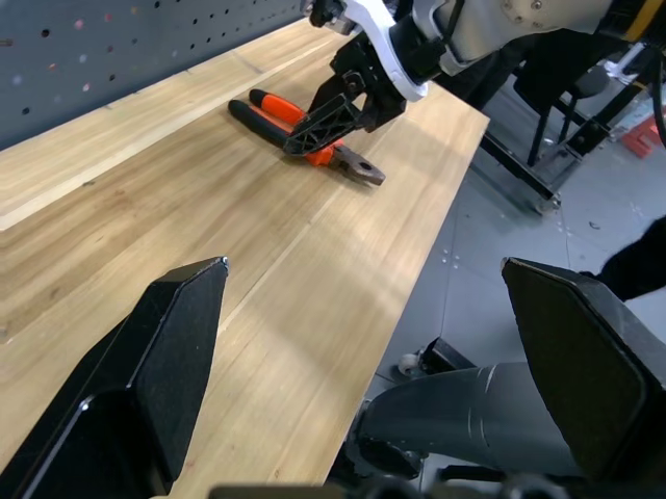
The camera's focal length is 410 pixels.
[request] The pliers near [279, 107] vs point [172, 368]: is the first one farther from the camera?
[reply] Yep
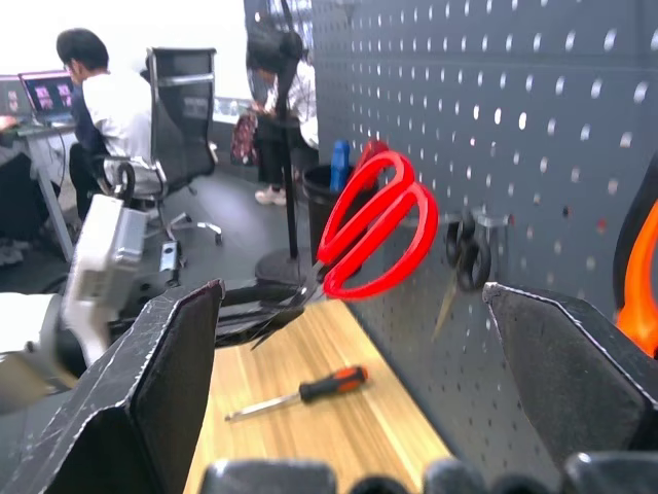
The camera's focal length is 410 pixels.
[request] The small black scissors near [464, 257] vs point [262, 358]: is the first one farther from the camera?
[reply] Nope
